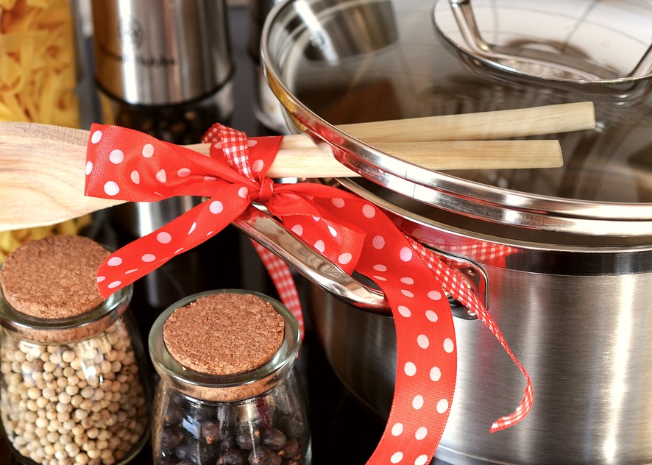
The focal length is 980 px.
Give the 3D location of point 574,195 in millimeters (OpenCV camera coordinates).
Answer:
(104, -16, 407)

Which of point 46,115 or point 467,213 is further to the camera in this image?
point 46,115

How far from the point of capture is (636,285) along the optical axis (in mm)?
407

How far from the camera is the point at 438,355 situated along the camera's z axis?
0.42 meters

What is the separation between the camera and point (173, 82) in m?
0.61

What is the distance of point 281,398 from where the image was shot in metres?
0.45

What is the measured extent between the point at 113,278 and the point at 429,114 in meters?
0.16

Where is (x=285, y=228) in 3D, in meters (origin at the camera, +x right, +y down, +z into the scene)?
(-0.02, 0.00, 0.45)

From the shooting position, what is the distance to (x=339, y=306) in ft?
1.64

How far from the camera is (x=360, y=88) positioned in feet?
1.57

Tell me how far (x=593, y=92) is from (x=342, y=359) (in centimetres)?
19

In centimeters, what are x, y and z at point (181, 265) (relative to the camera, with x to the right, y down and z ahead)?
(-10, 2, 65)

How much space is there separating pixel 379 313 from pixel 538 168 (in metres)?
0.10

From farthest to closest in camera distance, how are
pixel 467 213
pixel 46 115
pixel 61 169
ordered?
pixel 46 115
pixel 61 169
pixel 467 213

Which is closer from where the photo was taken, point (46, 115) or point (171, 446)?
point (171, 446)

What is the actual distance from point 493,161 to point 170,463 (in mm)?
204

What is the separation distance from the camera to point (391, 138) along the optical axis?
0.44m

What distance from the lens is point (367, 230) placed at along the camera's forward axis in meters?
0.43

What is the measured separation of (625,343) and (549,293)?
43mm

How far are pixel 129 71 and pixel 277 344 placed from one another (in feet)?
0.81

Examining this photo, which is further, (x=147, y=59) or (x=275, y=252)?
(x=147, y=59)

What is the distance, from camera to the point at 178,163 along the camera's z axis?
459 mm

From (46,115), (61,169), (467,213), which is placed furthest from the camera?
(46,115)
